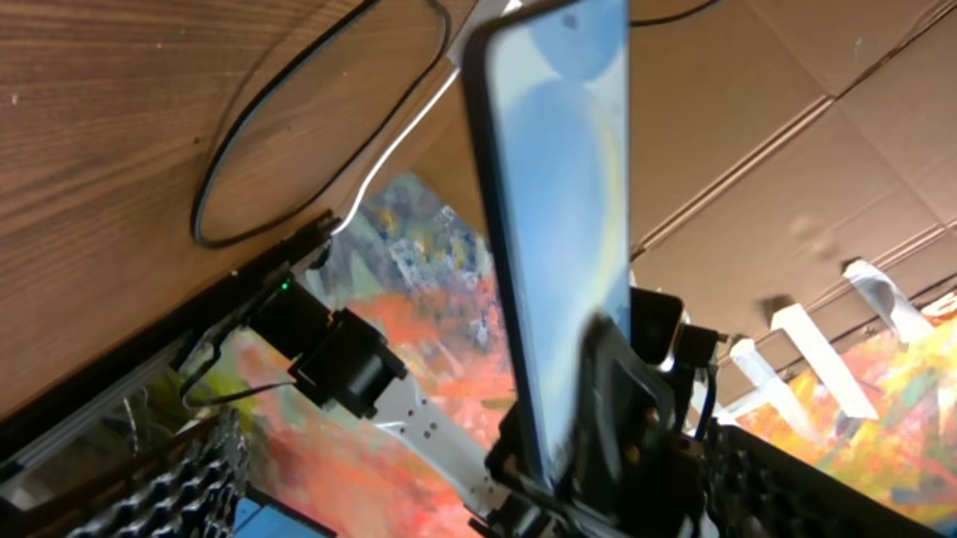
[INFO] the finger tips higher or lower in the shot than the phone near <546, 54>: lower
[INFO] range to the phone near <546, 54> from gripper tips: 8.8 cm
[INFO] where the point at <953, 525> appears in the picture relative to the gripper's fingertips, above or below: below
